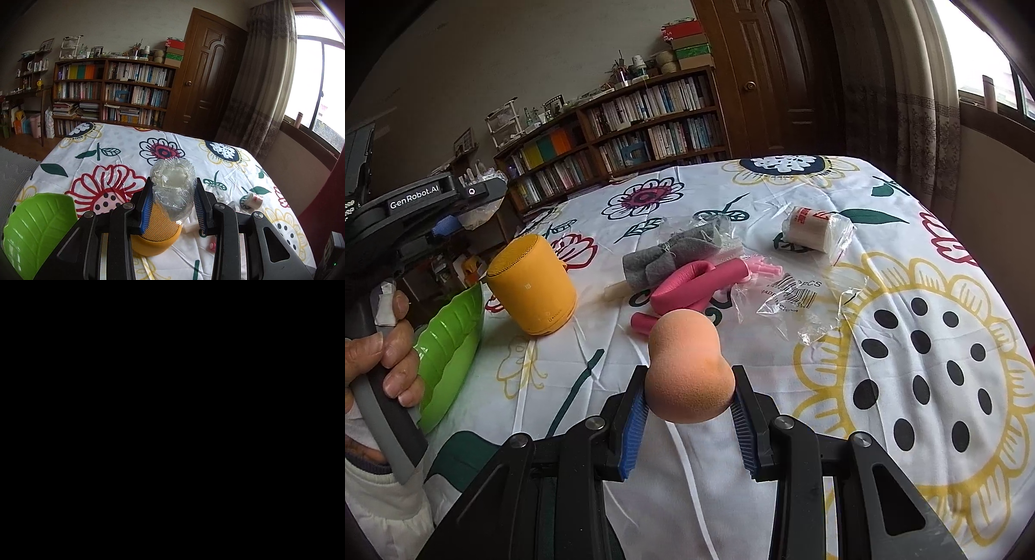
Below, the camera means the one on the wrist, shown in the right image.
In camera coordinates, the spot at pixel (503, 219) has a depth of 157 centimetres.
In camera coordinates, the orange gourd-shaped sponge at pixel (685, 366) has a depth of 10 centimetres.
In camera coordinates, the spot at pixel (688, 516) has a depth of 11 centimetres.
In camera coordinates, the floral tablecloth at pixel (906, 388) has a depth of 12 centimetres.
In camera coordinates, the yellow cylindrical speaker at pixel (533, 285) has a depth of 19 centimetres.
